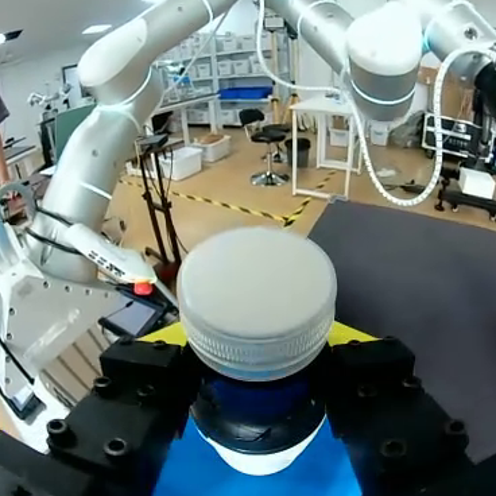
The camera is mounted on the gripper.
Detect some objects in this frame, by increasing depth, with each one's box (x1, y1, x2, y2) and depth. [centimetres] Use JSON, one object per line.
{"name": "white storage box", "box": [460, 167, 496, 199], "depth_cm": 189.0}
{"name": "white table", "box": [290, 96, 361, 199], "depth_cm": 197.5}
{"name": "black stool", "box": [239, 109, 288, 186], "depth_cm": 246.1}
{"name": "white storage box", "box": [158, 146, 202, 181], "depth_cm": 257.0}
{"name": "white storage box", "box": [193, 135, 230, 163], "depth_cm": 294.5}
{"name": "white storage box", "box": [329, 128, 349, 148], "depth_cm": 310.4}
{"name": "white storage box", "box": [369, 124, 388, 147], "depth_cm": 353.9}
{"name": "white storage box", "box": [239, 35, 256, 51], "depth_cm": 366.7}
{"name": "metal shelving unit", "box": [159, 32, 290, 125], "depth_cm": 393.0}
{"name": "white storage box", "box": [217, 61, 233, 77], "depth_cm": 402.1}
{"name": "white storage box", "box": [220, 108, 240, 125], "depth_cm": 423.1}

